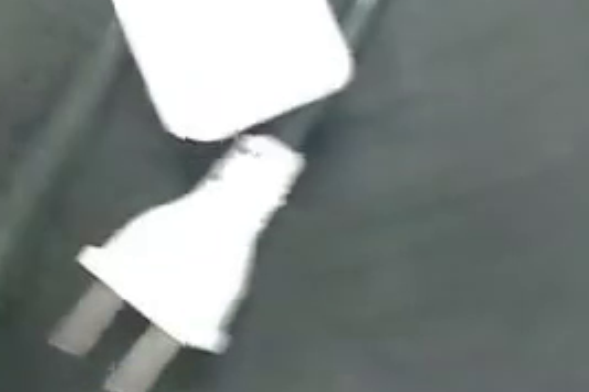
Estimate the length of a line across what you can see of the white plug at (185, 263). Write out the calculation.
True size ≈ 2.6 cm
Opposite edges: (147, 209), (228, 322)
Size in the image = √((228 − 147)² + (322 − 209)²) = 139 px
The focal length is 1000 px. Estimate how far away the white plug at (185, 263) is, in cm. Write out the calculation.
Depth = focal length × true size / size in the image = 1000 × 2.6 / 139 = 18.7 cm
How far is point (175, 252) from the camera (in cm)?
18.3
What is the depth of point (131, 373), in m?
0.188
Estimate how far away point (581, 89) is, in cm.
18.6
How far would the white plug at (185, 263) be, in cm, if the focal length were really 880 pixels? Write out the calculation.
Depth = focal length × true size / size in the image = 880 × 2.6 / 139 = 16.5 cm
